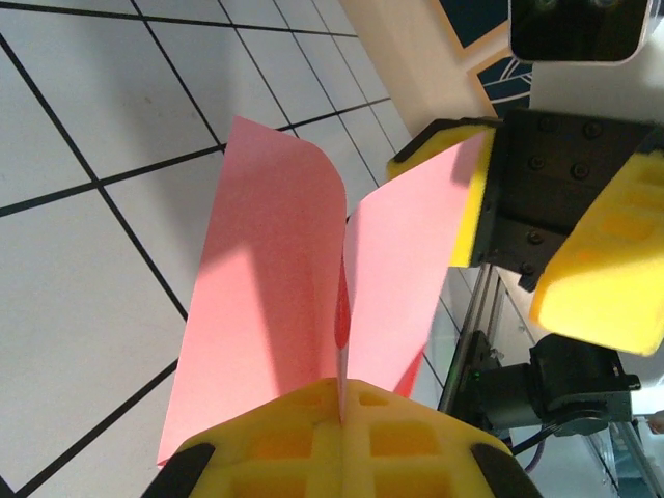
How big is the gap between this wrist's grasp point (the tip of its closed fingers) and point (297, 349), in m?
0.05

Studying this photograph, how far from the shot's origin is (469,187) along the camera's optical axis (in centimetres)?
15.0

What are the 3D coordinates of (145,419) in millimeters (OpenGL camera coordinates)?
(-86, -78, -189)

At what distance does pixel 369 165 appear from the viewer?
472 millimetres

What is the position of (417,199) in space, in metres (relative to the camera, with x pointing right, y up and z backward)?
(0.025, 0.015, -0.119)

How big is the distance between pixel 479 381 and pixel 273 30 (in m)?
0.42

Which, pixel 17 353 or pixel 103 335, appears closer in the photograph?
pixel 17 353

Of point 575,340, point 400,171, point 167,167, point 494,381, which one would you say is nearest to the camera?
point 400,171

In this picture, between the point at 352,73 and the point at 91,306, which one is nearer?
the point at 91,306

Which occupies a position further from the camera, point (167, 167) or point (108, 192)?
point (167, 167)

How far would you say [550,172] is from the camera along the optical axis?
161 mm

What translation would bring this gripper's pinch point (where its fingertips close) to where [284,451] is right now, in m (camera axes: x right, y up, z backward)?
(-0.010, -0.002, 0.020)

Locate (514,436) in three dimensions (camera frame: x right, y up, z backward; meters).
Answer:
(0.197, -0.198, -0.435)

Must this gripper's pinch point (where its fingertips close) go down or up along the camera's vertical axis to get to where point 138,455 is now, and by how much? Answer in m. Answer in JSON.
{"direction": "down", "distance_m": 0.057}

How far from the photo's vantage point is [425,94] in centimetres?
65.4

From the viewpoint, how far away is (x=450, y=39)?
2.002 ft

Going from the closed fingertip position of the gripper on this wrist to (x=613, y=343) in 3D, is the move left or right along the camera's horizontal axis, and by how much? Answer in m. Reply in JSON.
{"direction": "right", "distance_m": 0.070}

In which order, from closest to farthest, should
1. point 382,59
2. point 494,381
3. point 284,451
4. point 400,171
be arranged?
point 284,451 < point 400,171 < point 494,381 < point 382,59

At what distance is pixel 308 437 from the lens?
0.230 feet

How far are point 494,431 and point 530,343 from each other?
349mm

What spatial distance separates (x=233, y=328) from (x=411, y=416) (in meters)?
0.09

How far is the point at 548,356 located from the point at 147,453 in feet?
1.19

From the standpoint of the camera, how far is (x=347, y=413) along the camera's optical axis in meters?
0.07

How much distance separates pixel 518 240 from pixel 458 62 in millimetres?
536

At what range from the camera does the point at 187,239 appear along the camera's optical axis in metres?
0.24

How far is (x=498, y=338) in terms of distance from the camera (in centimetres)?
59.8

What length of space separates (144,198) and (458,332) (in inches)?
15.48
